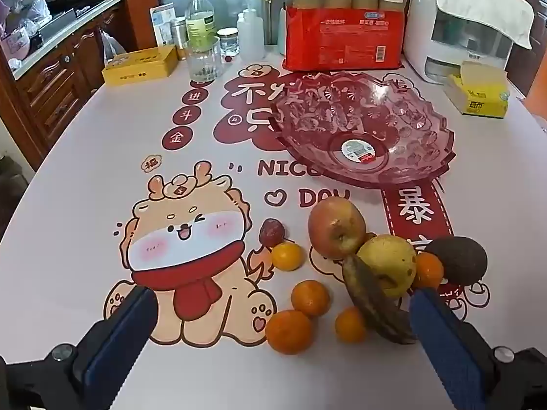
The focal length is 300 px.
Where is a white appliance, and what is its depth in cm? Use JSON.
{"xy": [462, 15], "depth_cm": 44.0}
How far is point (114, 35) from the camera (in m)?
1.62
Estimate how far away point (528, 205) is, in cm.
39.4
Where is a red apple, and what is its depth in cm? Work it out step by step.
Location: (337, 226)
Opposite edges: (310, 240), (362, 215)
Apparent size = √((362 - 310)² + (240 - 215)²) = 58 px
True size ≈ 6.1 cm
Depth = focal length · true size / apparent size = 300 · 6.1 / 58 = 31.6 cm
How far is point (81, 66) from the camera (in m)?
1.35
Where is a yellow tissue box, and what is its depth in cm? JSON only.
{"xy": [150, 63], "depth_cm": 60.9}
